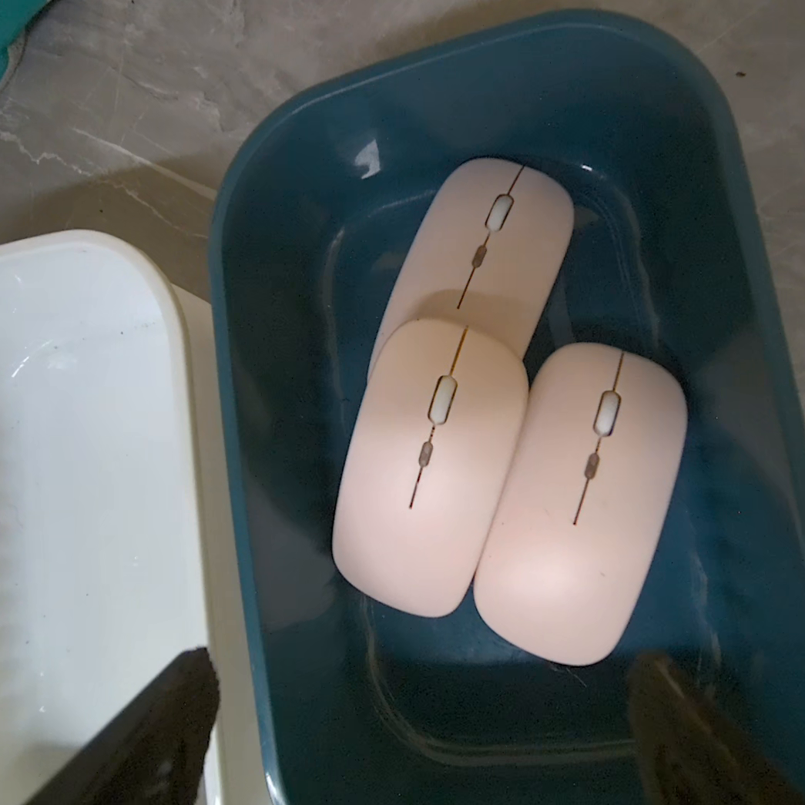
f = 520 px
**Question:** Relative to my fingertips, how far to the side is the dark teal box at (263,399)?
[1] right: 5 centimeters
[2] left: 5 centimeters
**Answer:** 2

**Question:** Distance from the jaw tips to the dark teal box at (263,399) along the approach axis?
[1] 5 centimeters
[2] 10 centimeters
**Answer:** 2

